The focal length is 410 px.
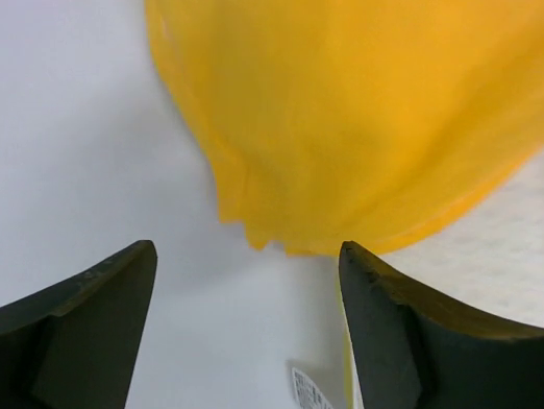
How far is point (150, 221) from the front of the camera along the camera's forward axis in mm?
304

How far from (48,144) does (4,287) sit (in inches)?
5.74

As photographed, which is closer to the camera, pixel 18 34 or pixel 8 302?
pixel 18 34

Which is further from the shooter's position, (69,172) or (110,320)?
(69,172)

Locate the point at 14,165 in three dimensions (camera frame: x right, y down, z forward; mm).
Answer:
(-195, -29, 300)

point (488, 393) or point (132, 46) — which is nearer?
point (488, 393)

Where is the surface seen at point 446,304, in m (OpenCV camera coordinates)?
(0.037, 0.021, 0.088)

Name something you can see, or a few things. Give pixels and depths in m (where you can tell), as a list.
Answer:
- pillowcase (373, 95)
- small printed label (321, 407): 0.352 m

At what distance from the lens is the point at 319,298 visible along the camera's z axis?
0.31m

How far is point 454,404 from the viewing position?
0.06 meters

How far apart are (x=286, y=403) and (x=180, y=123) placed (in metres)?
0.26

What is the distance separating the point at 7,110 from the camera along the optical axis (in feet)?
0.93

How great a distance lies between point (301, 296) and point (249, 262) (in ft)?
0.16

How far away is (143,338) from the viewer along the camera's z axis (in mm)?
347

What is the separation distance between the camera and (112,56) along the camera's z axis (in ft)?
0.85

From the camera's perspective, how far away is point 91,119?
0.28 metres

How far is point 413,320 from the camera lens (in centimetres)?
7.9

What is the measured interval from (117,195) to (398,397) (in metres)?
0.26
